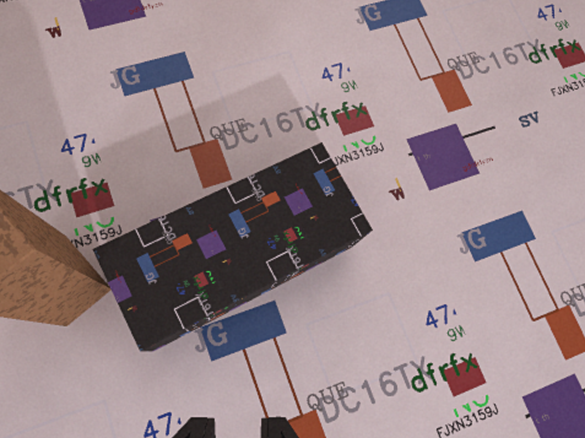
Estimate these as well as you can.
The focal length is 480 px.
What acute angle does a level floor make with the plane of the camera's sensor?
17 degrees

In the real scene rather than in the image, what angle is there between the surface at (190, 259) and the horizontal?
0 degrees

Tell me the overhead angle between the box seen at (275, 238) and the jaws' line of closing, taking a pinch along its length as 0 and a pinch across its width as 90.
28 degrees

